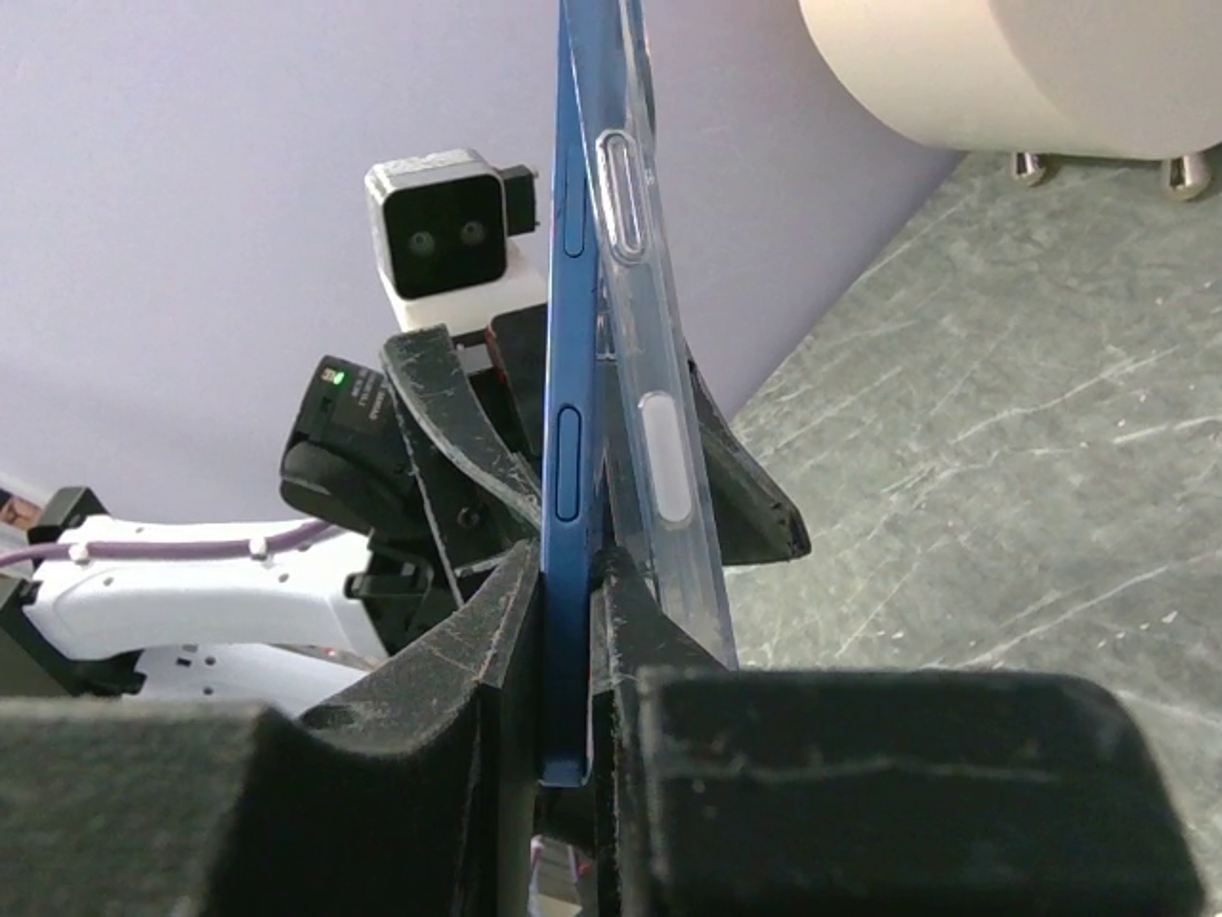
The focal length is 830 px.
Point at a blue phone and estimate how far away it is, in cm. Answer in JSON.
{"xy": [571, 421], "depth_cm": 13.8}
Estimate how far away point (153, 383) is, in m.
0.740
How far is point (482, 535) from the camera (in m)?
0.260
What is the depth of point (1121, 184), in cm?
50.3
